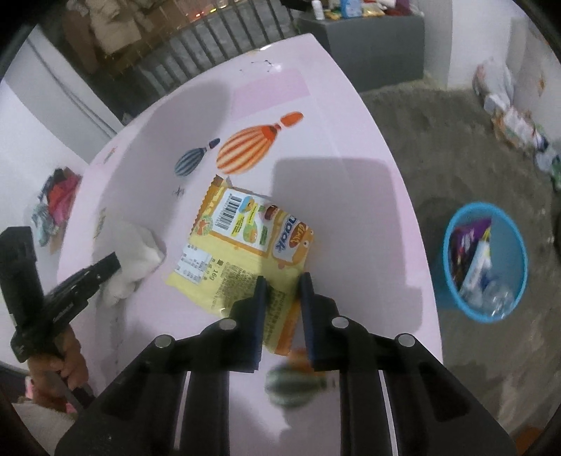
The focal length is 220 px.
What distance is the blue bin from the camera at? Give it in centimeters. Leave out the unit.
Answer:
30.5
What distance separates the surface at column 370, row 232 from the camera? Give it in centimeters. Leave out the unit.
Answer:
12.4
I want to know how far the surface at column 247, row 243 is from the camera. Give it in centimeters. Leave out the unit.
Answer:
13.3
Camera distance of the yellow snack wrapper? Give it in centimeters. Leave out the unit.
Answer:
13.4
